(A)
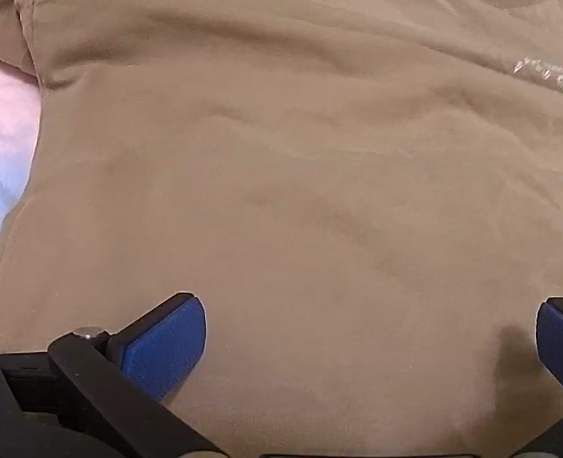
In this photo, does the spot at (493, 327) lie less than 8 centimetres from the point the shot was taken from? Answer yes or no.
No.

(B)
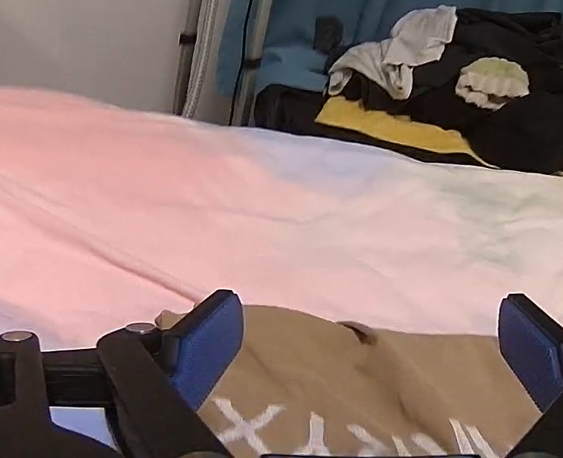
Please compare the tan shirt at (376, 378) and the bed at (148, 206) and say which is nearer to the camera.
The tan shirt.

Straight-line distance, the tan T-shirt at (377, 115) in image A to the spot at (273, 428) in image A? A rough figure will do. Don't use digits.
Thirteen centimetres.

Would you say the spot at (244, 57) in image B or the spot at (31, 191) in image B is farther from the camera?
The spot at (244, 57) in image B.

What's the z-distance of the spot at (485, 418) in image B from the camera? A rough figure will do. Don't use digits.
Thirty-one centimetres.

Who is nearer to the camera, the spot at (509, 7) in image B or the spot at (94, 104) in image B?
The spot at (94, 104) in image B.

